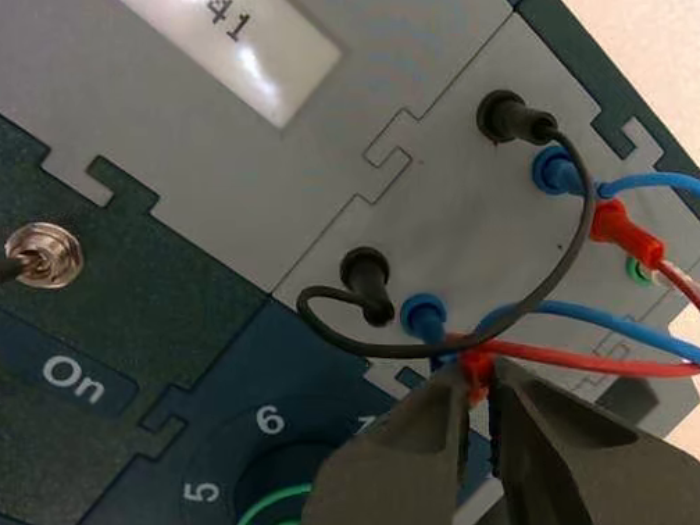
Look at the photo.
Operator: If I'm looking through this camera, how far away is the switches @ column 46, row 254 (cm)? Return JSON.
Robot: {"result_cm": 15.7}
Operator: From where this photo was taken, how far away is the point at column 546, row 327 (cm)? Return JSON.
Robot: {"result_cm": 18.5}
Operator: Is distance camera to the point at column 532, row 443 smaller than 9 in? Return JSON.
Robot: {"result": true}
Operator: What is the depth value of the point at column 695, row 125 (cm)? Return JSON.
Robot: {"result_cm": 26.0}
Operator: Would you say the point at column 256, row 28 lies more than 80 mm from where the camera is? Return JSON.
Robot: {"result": true}
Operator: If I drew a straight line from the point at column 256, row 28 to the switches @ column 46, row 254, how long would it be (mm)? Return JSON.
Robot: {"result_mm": 75}
